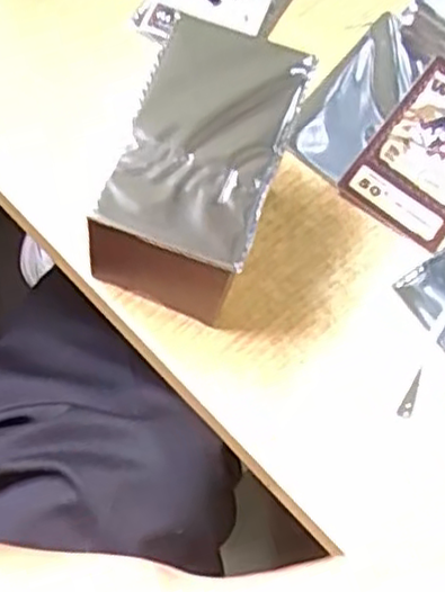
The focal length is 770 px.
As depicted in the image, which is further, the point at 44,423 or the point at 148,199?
the point at 44,423

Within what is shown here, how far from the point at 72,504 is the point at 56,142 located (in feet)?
1.253

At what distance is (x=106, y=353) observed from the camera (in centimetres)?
45.5

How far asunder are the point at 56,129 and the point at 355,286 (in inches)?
13.04

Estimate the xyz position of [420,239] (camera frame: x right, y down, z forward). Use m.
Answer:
(0.110, -0.031, 0.445)

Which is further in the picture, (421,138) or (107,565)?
(421,138)

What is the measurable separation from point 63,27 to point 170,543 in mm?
352

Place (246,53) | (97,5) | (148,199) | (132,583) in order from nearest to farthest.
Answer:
1. (132,583)
2. (148,199)
3. (246,53)
4. (97,5)

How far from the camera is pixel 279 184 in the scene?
0.443 m

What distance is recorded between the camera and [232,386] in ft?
1.296

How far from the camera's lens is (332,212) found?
17.50 inches

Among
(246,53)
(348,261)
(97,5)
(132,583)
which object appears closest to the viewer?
(132,583)

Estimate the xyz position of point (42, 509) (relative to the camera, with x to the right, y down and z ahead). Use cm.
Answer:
(-9.0, 10.6, 37.3)

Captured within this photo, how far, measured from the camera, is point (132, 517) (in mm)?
363

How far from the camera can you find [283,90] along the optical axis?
1.248ft

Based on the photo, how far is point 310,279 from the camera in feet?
1.399

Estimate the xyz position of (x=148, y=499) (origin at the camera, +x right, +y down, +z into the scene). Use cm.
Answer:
(-3.6, 9.9, 36.8)

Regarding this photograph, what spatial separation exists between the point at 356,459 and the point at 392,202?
150mm

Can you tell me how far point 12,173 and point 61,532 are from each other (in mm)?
422

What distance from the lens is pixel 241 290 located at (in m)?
0.420

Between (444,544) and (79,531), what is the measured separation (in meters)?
0.178

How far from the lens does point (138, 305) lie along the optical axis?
405 mm

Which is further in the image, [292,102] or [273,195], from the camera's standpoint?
[273,195]
